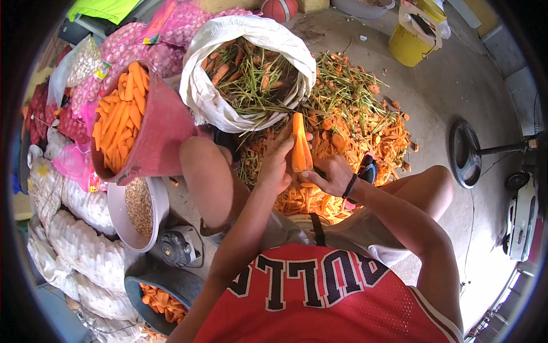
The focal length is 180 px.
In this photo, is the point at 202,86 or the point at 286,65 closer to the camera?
the point at 202,86

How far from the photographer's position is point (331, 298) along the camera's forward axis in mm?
226

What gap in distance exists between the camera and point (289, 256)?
0.337m

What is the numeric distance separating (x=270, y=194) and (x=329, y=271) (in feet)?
0.635

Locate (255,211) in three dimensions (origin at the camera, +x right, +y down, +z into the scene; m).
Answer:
(-0.051, 0.070, 0.347)

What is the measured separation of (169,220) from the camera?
0.914 meters

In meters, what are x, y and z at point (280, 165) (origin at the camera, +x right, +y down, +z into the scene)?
(-0.001, -0.021, 0.341)

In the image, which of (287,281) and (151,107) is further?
(151,107)

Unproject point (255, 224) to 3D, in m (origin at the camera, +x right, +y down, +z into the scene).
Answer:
(-0.052, 0.097, 0.347)

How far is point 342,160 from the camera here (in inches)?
14.15

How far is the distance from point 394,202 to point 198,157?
426 millimetres

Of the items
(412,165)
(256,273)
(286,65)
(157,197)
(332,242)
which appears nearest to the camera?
(256,273)

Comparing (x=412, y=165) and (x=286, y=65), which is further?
(x=412, y=165)

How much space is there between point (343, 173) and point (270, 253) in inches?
8.93

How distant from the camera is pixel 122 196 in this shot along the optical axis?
89.0 centimetres

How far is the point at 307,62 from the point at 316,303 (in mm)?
648

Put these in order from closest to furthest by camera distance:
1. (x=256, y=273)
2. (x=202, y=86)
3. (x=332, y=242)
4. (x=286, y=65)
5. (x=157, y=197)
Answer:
(x=256, y=273)
(x=332, y=242)
(x=202, y=86)
(x=286, y=65)
(x=157, y=197)

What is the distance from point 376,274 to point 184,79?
74.5cm

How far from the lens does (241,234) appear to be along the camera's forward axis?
335 millimetres

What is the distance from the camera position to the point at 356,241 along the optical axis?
370 millimetres

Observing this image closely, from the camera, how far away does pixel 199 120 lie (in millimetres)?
669

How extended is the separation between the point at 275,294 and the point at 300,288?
0.046 meters

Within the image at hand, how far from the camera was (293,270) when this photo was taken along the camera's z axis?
31.3 centimetres
